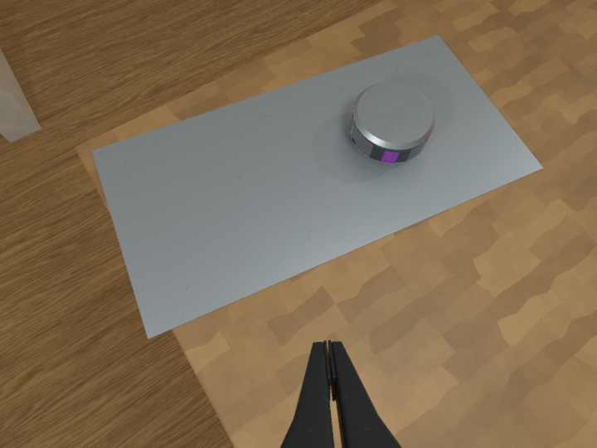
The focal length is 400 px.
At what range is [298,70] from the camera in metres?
0.471

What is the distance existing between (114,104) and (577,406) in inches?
65.61

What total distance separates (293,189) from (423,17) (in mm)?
303

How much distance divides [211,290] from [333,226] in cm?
13.2

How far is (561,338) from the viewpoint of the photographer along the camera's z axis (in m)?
0.358

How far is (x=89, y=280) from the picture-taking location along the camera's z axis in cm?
128.2

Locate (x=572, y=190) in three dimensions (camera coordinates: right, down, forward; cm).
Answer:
(28.8, -3.5, 41.8)

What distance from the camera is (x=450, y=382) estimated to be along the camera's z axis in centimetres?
34.1

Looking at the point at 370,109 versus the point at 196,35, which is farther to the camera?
the point at 196,35

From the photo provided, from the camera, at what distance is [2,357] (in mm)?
1184

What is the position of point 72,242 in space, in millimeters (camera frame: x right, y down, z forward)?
(-755, 62, 1330)

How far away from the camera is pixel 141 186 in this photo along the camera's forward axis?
0.403 meters

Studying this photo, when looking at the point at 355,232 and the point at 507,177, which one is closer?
the point at 355,232

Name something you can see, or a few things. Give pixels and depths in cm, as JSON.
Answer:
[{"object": "can", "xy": [391, 122], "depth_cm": 40.0}]

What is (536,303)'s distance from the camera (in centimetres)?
37.0

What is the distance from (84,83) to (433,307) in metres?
1.695

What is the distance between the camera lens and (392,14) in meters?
0.512

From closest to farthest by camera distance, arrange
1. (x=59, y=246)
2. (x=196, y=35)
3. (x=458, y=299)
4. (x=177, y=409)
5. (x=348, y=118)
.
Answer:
(x=458, y=299), (x=348, y=118), (x=177, y=409), (x=59, y=246), (x=196, y=35)
